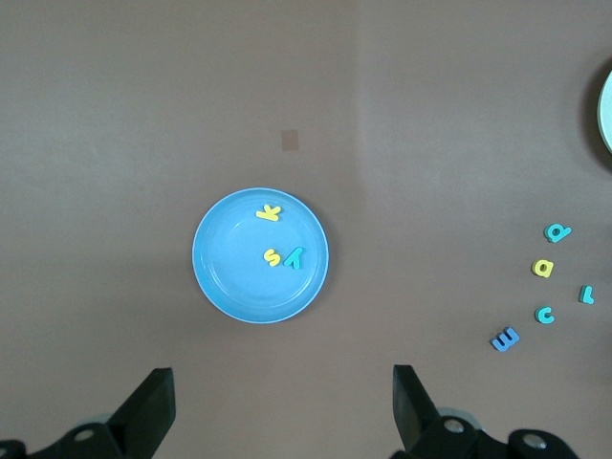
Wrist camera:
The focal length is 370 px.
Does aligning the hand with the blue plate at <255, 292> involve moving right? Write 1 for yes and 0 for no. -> 0
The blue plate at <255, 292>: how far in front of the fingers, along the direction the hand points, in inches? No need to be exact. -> 15 in
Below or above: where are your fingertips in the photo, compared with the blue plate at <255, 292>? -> below
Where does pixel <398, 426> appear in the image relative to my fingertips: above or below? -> below
